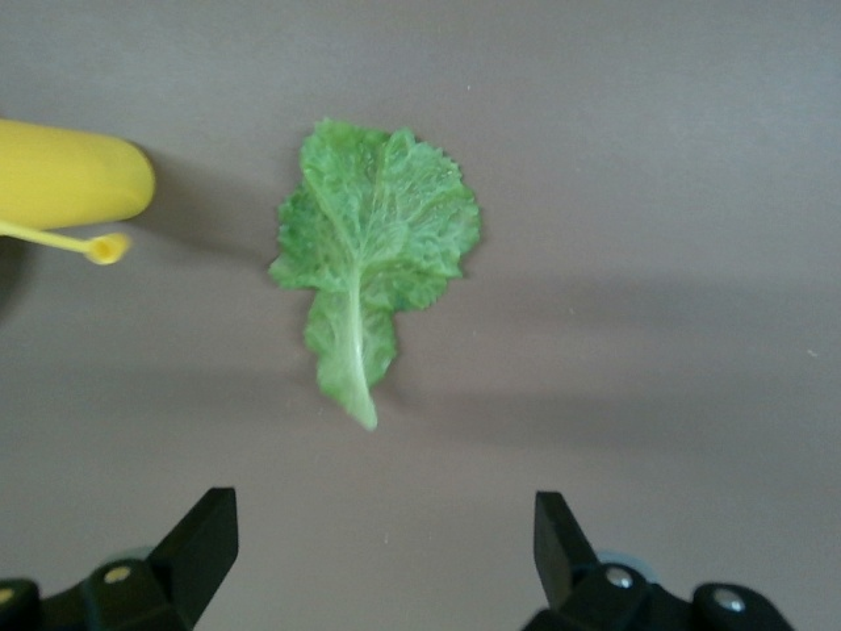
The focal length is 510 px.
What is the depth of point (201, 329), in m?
0.326
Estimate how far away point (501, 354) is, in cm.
32.9
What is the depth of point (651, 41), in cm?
28.0
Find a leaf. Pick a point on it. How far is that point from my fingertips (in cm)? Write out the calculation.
Where the fingertips would meet: pixel (390, 503), depth ~ 16.4 cm
Leaf: pixel (373, 250), depth ~ 29.4 cm
Forward = object depth - fingertip depth = 29.4 - 16.4 = 13.0 cm
Right of the fingertips ~ -1.8 cm
Down from the fingertips ~ -9.9 cm
Distance = sqrt(forward**2 + right**2 + down**2) = sqrt(13.0**2 + (-1.8)**2 + (-9.9)**2) = 16.4 cm
